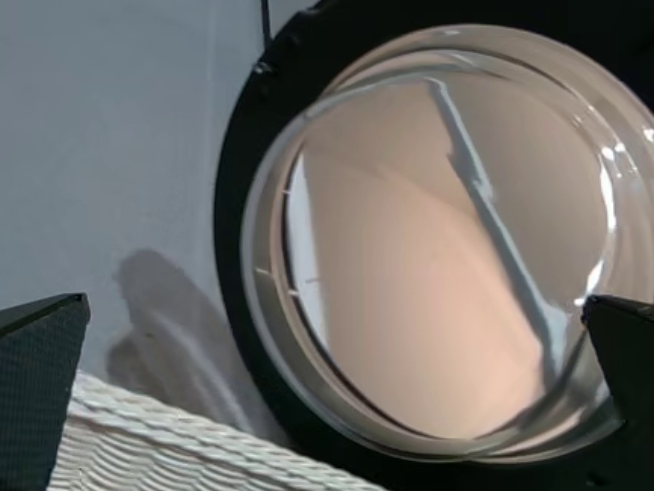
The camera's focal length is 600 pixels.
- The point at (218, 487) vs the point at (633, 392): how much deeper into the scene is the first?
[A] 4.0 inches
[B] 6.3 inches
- [B] 6.3 inches
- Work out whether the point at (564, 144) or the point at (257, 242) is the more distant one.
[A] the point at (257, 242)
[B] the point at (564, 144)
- [A] the point at (257, 242)
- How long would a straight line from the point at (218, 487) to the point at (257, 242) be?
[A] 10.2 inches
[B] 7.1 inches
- [B] 7.1 inches
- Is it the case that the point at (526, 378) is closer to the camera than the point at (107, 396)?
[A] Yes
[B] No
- [B] No
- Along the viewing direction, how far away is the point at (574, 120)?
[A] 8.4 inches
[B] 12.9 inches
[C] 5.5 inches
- [B] 12.9 inches
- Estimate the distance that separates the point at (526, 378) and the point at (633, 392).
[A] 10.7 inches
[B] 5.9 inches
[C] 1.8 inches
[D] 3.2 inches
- [A] 10.7 inches
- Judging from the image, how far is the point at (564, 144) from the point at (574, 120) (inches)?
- 0.5 inches.
